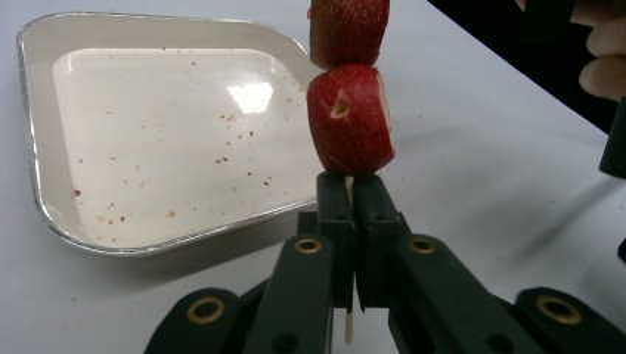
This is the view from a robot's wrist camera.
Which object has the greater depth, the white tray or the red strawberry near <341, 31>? From the camera's viewpoint, the farther of the white tray and the red strawberry near <341, 31> is the white tray.
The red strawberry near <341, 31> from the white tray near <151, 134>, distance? The distance of the red strawberry near <341, 31> from the white tray near <151, 134> is about 103mm.
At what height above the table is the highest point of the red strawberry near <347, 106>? Measured up from the table, the highest point of the red strawberry near <347, 106> is at 77mm.
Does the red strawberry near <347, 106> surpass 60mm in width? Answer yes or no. no
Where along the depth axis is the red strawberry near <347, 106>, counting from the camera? The camera is separated from the red strawberry near <347, 106> by 97mm.
